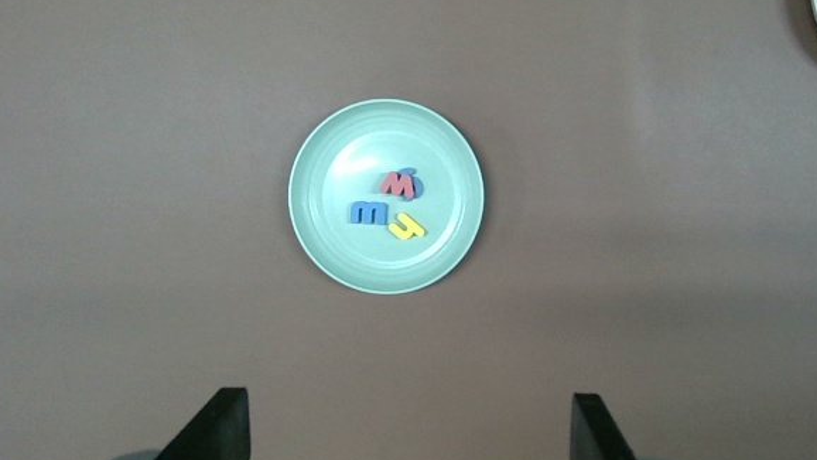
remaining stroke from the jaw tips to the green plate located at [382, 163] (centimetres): 42.4
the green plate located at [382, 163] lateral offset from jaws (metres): 0.057 left
